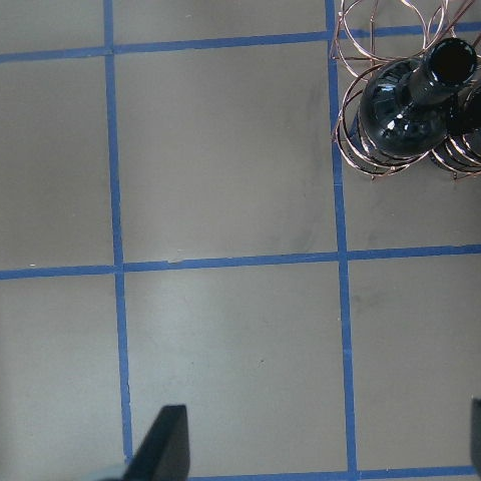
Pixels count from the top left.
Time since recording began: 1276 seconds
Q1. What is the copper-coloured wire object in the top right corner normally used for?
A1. Holding bottles

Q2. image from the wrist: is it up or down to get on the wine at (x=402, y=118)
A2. up

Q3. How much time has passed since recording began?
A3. 1276 seconds have passed since recording began.

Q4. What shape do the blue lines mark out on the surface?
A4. The blue lines mark out rectangles in a grid.

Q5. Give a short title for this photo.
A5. Wire rack on a blue-lined surface

